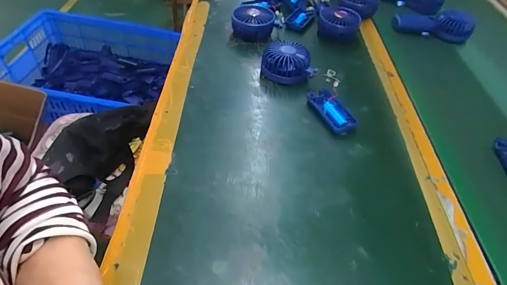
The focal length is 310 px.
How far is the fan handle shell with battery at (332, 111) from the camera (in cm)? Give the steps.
Endpoints: (311, 91), (347, 132)
True span ~ 8.9 cm
Span in pixels = sqrt((347 - 311)**2 + (132 - 91)**2) = 55 px
Depth = focal length * true span / span in pixels = 310 * 8.9 / 55 = 50.2 cm
